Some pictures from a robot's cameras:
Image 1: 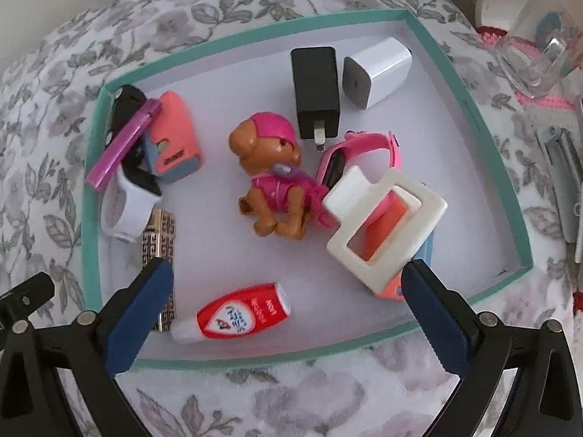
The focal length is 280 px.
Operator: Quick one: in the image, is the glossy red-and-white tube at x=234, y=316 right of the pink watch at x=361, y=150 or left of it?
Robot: left
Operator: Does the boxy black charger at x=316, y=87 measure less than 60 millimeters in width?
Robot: Yes.
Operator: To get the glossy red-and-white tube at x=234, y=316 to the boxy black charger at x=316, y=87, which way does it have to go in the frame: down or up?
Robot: up
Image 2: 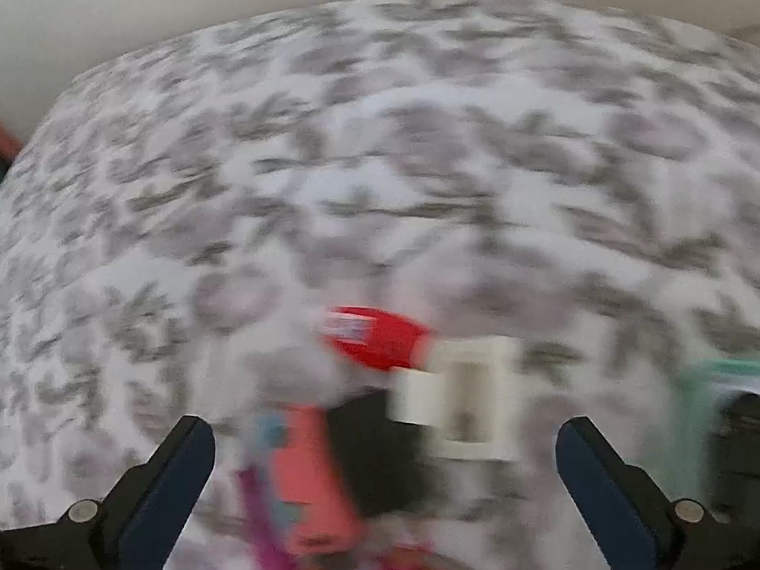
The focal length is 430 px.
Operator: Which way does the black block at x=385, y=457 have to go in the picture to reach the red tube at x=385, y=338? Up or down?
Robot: up
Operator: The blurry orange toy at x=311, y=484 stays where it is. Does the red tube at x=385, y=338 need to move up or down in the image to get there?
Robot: down
